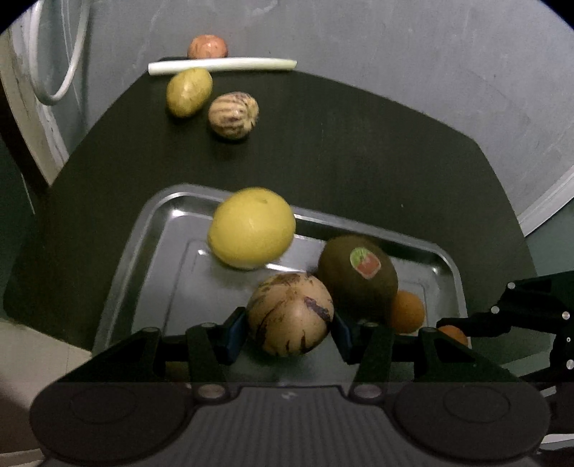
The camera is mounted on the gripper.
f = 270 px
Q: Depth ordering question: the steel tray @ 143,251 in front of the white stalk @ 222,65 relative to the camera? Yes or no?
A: yes
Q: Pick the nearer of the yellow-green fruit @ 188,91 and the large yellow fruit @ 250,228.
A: the large yellow fruit
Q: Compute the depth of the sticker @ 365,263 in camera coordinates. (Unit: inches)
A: 7.2 inches
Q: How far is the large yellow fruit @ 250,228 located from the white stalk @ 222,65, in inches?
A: 13.0 inches
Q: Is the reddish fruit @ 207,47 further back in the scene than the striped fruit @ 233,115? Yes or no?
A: yes
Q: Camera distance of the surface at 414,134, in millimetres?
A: 393 millimetres
